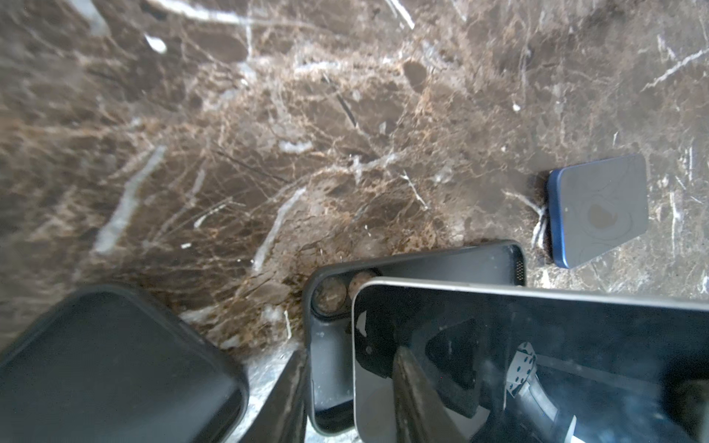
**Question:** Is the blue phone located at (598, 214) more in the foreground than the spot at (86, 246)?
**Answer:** no

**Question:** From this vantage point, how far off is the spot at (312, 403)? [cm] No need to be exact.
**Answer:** 12

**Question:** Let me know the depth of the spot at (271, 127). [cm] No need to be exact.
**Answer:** 11

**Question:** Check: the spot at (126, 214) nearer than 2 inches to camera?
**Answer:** no

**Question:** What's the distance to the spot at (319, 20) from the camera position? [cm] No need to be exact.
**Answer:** 12

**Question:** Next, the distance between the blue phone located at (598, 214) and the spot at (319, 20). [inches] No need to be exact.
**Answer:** 10

